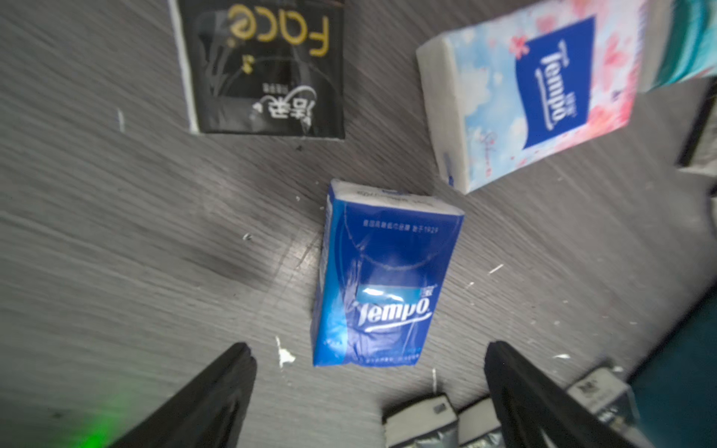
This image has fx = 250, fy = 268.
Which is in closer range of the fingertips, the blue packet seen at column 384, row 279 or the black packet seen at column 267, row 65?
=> When the blue packet seen at column 384, row 279 and the black packet seen at column 267, row 65 are compared by distance to the fingertips, the closer is the blue packet.
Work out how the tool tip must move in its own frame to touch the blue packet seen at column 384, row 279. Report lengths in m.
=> Using the gripper's own axes, the move from the fingertips to the blue packet seen at column 384, row 279 is 0.007 metres to the right, 0.028 metres up and 0.009 metres forward.
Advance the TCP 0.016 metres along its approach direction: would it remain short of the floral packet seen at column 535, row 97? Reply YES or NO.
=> YES
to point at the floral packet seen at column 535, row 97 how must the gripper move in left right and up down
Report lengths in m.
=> To point right at the floral packet seen at column 535, row 97, I need to shift 0.058 metres to the right and 0.083 metres up.
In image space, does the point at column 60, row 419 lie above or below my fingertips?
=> In the picture, the point at column 60, row 419 is below the fingertips.
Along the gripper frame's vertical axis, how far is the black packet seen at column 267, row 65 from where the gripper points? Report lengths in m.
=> In gripper coordinates, the vertical correction needed to align with the black packet seen at column 267, row 65 is 0.092 metres up.
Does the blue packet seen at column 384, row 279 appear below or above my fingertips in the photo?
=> In the photo, the blue packet seen at column 384, row 279 is above the fingertips.
